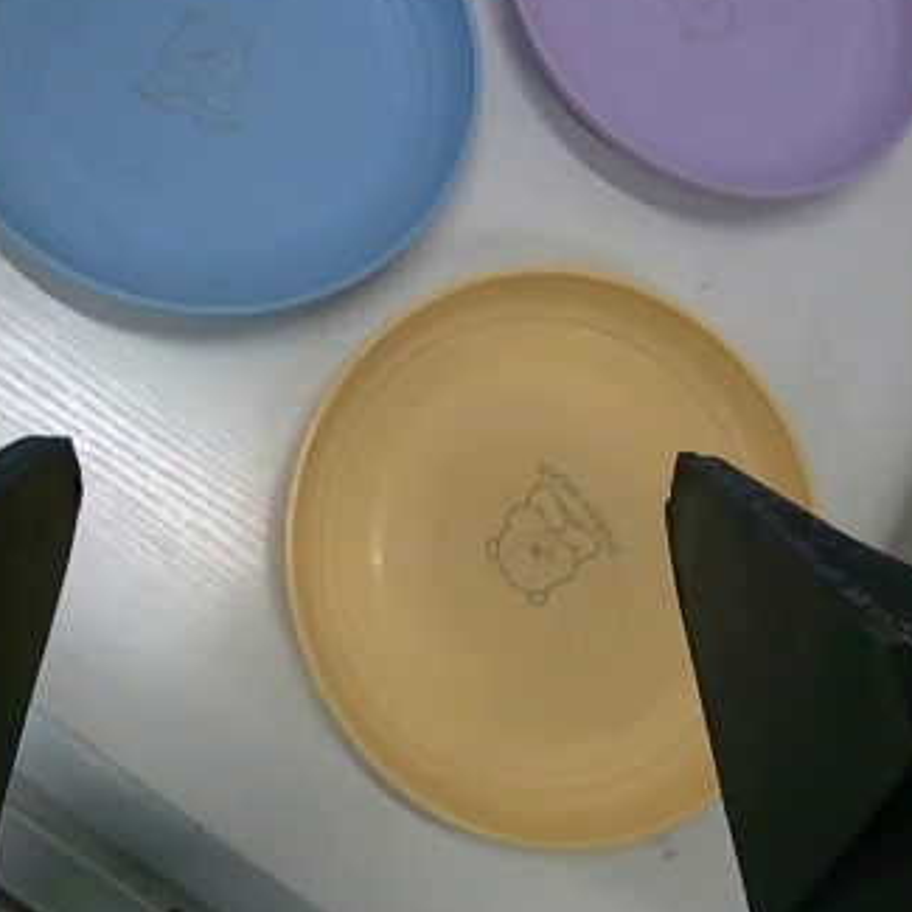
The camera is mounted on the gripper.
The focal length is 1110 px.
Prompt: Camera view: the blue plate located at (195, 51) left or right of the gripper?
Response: Left

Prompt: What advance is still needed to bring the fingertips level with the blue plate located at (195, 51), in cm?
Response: About 26.0cm

